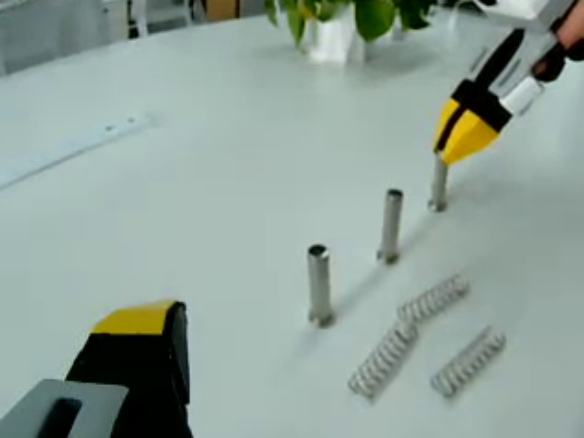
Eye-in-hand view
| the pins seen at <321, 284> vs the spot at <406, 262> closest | The pins seen at <321, 284> |
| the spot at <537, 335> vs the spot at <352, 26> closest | The spot at <537, 335> |
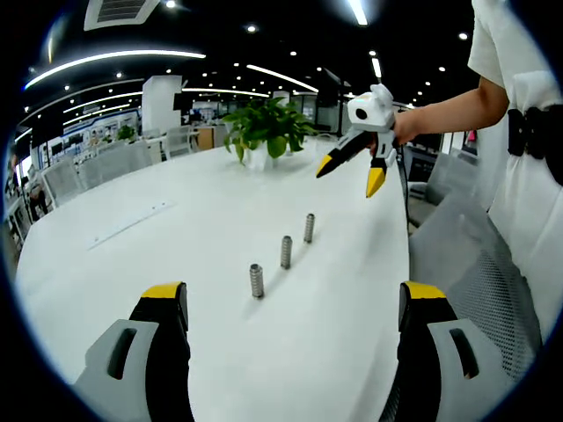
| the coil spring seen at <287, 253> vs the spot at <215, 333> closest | The spot at <215, 333> |
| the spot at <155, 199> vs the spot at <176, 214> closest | The spot at <176, 214> |
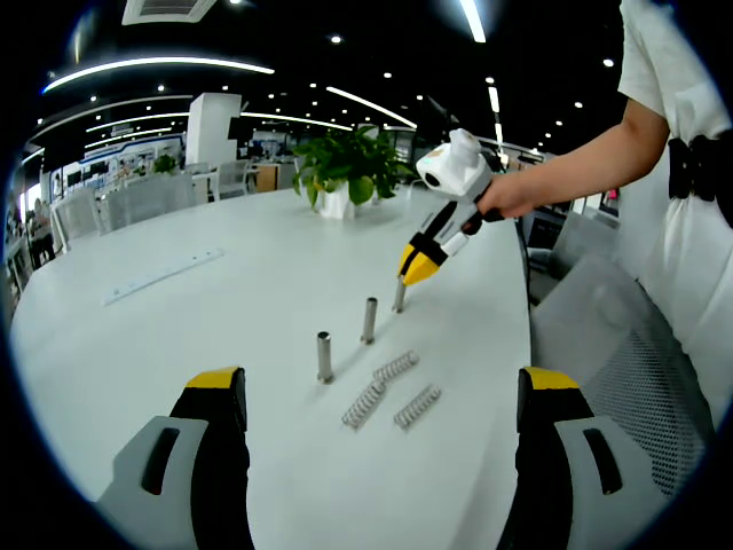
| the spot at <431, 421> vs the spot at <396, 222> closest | The spot at <431, 421> |
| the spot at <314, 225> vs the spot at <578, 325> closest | The spot at <578, 325> |
